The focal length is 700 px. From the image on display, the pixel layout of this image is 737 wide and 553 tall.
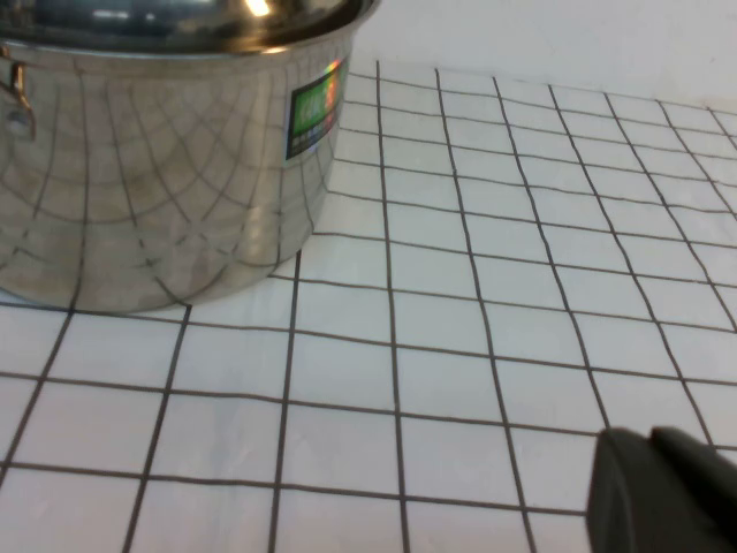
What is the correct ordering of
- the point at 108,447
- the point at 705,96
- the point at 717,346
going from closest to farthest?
the point at 108,447 < the point at 717,346 < the point at 705,96

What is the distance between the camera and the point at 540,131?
1.757 ft

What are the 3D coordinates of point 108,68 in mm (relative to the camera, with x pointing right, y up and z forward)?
(-83, 72, 227)

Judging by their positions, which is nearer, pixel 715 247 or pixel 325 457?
pixel 325 457

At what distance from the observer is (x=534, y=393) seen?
329mm

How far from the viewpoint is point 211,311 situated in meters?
0.330

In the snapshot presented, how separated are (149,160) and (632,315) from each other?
267 millimetres

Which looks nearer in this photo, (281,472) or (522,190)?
(281,472)

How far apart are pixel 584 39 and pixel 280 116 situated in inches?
15.14

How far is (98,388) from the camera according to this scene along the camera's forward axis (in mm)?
287

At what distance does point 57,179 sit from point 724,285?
37.0cm

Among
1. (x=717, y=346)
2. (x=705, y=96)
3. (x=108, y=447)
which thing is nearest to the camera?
(x=108, y=447)

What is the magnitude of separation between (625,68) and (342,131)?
268 millimetres

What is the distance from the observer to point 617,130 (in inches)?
22.02

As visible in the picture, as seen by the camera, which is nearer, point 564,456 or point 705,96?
point 564,456

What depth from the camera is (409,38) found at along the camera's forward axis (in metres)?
0.569

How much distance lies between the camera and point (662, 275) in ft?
1.378

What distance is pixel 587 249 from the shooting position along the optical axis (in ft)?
1.406

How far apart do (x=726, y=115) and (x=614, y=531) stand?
2.032 feet

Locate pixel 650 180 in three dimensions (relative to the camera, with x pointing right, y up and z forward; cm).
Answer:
(20.5, 8.0, 50.8)

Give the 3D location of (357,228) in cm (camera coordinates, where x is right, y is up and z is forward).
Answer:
(-0.5, 3.6, 40.3)

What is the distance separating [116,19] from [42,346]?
14.4 centimetres

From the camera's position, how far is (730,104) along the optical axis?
24.06 inches
